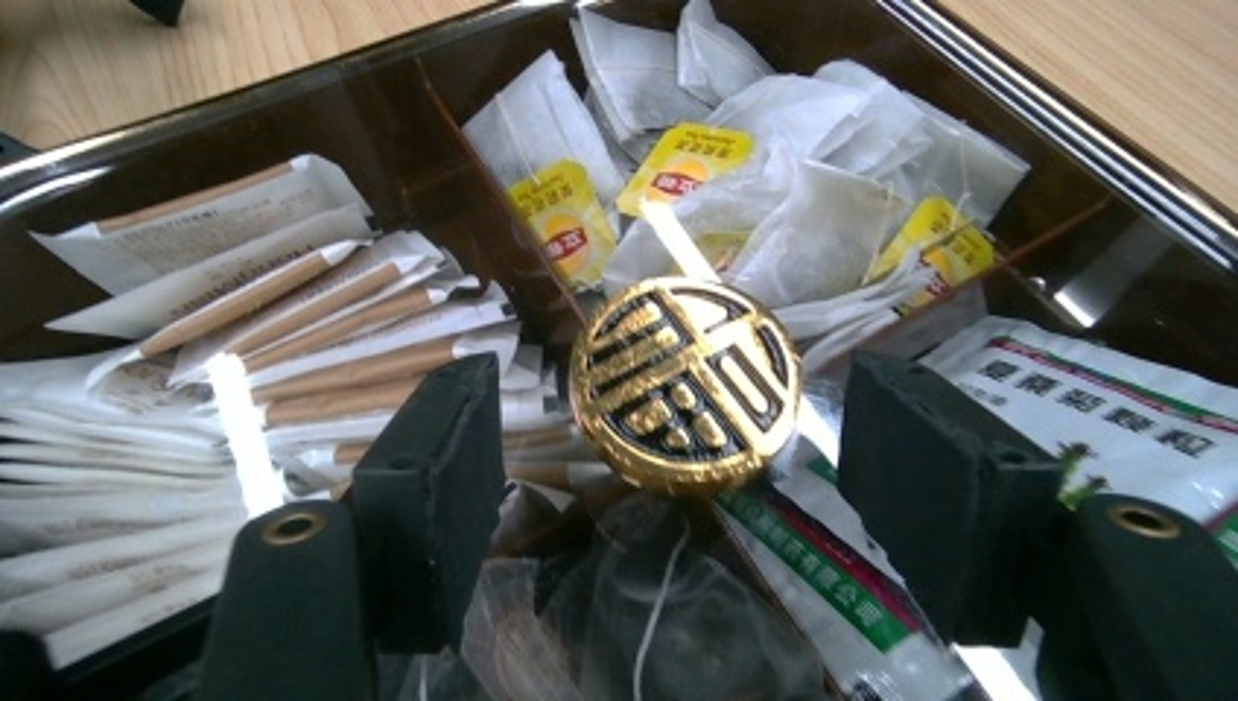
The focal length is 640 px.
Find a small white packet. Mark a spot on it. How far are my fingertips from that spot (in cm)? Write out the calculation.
Where the fingertips would meet: at (668, 387), depth ≈ 11.2 cm
Small white packet: at (127, 249), depth ≈ 14.7 cm
Forward = object depth - fingertip depth = 14.7 - 11.2 = 3.5 cm
Right of the fingertips ≈ -12.3 cm
Down from the fingertips ≈ -3.0 cm
Straight-line distance = sqrt(forward^2 + right^2 + down^2) = sqrt(3.5^2 + (-12.3)^2 + (-3.0)^2) = 13.1 cm
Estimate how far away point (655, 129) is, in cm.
17.4
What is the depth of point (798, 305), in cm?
14.6
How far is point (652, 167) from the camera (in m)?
0.167
